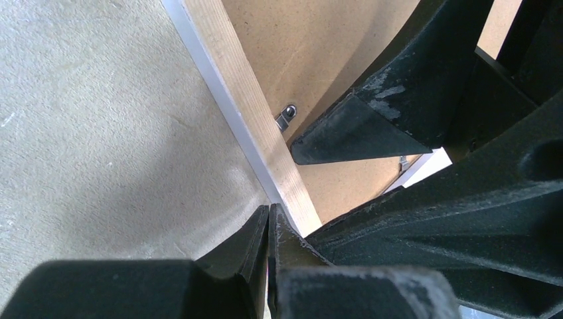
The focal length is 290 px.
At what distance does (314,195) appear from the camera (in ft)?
0.57

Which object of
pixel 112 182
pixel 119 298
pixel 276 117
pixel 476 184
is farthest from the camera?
pixel 276 117

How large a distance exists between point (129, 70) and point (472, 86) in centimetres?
14.1

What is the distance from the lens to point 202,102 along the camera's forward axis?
0.435 ft

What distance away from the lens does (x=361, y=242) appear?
8.9cm

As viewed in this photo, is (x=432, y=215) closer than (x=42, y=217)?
Yes

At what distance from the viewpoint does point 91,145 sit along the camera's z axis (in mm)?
112

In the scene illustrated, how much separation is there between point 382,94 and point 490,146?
0.06 m

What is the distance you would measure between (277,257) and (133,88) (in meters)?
0.09

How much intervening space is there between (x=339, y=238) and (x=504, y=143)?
5.0cm

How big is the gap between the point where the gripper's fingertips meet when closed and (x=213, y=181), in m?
0.03

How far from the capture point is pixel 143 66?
0.12 meters

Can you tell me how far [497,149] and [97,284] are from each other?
0.261ft

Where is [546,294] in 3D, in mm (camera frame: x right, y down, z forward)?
(78, 39, 85)

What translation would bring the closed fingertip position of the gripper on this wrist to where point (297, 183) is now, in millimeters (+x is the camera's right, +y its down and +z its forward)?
(14, -14, 3)

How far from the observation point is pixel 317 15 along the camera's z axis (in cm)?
14.3

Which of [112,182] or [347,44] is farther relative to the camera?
[347,44]

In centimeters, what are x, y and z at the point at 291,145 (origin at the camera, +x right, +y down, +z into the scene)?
(0.3, -0.9, 14.4)

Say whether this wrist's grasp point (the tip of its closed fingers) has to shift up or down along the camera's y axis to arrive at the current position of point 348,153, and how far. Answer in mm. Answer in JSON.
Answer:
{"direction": "up", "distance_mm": 29}

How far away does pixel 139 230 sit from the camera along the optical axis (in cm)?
13.1

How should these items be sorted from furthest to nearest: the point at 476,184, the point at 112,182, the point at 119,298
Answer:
the point at 112,182 → the point at 476,184 → the point at 119,298

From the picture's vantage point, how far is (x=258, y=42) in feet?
0.42

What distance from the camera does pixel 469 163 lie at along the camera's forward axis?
2.75 inches

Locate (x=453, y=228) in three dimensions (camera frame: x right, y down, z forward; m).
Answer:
(0.049, 0.019, 0.083)

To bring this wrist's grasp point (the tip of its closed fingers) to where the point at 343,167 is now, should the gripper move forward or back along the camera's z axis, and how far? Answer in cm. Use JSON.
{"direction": "forward", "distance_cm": 3.5}

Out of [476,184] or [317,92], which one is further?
[317,92]

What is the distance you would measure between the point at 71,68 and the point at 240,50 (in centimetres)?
6.2
